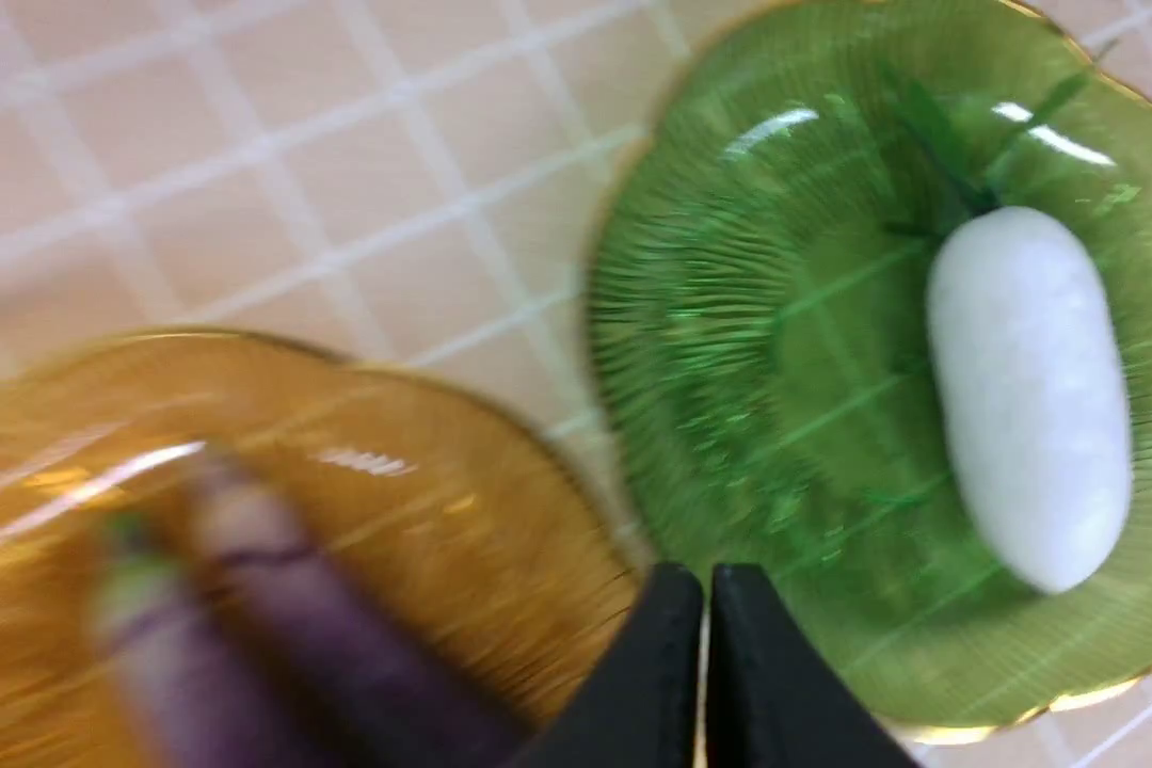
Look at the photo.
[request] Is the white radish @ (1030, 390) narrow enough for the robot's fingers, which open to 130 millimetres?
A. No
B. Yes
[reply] B
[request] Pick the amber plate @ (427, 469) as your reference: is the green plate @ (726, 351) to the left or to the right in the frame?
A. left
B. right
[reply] B
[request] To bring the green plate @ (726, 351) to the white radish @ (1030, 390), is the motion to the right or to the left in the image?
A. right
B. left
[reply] A
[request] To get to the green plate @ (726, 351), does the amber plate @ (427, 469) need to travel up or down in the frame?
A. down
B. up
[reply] B
